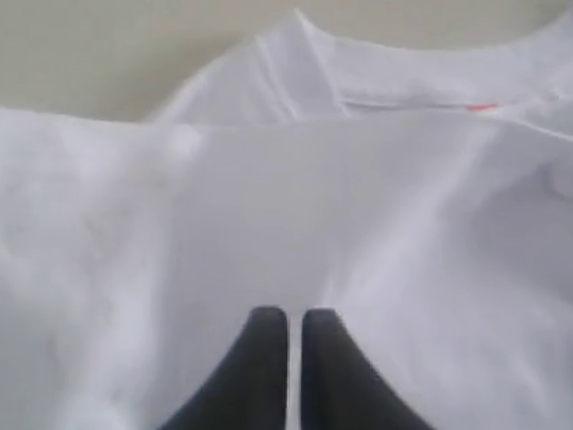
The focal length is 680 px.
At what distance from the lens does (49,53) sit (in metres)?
0.211

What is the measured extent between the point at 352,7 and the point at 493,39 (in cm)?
6.0

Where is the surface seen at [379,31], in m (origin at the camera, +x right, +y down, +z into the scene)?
(0.034, -0.067, 0.247)

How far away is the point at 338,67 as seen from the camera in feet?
0.784

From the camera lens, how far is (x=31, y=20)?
0.213 metres

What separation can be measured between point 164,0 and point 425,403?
6.09 inches

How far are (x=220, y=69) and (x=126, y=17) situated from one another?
0.114 ft

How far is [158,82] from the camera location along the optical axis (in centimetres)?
21.9

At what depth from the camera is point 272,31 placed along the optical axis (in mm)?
227

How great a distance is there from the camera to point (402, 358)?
211mm

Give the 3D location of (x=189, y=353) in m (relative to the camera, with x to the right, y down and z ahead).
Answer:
(-0.027, 0.038, 0.189)

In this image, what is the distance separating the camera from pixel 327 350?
0.103m

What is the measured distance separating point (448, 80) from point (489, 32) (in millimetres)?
29

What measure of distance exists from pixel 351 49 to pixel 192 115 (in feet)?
0.217

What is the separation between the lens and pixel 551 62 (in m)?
0.271

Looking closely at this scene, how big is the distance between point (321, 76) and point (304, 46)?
0.012 metres

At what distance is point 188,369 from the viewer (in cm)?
18.7

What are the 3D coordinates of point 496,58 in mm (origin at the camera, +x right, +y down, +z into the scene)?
(82, -61, 263)
